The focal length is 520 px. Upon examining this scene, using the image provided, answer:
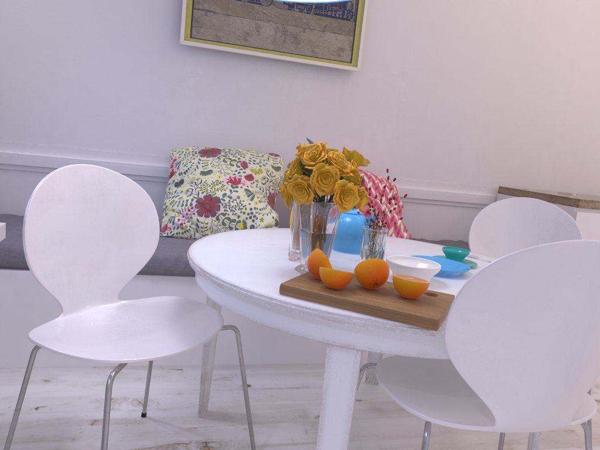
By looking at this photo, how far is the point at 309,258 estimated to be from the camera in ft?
3.95

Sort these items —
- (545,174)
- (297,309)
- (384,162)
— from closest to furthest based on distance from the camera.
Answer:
(297,309), (384,162), (545,174)

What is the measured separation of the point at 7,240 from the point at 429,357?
5.54 feet

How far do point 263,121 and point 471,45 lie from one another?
1.33m

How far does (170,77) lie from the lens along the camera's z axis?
8.76 feet

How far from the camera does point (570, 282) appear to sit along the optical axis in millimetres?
948

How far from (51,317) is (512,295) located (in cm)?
173

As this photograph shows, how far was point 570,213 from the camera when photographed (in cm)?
268

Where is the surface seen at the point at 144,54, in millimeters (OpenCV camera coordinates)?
(-784, -861, 2620)

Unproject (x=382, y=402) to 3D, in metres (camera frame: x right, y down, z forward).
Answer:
(0.33, 0.70, 2.04)

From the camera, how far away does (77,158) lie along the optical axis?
261cm

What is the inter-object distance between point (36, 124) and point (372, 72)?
1795 millimetres

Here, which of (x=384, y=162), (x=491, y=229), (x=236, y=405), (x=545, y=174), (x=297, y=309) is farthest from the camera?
(x=545, y=174)

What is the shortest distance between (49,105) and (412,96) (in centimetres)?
195

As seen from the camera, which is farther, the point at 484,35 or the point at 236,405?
the point at 484,35

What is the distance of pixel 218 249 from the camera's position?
153cm

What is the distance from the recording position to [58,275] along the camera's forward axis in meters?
1.37

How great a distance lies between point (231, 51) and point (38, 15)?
0.91m

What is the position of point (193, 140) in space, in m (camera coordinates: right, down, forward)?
(-0.56, -0.45, 2.76)

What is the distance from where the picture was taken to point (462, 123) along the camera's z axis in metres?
3.16

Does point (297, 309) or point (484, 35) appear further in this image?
point (484, 35)

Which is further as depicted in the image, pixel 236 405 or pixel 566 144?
pixel 566 144

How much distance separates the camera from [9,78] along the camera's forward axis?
2.48m
